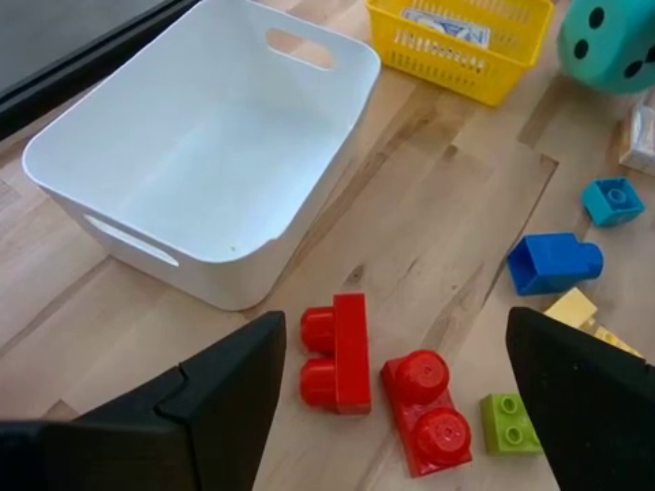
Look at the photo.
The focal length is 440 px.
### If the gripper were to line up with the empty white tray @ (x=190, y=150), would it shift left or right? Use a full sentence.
Aligning the TCP with the empty white tray @ (x=190, y=150) requires a shift to the left.

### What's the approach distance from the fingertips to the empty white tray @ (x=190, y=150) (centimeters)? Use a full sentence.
The forward distance from the fingertips along the tool axis to the empty white tray @ (x=190, y=150) is 24.9 centimetres.

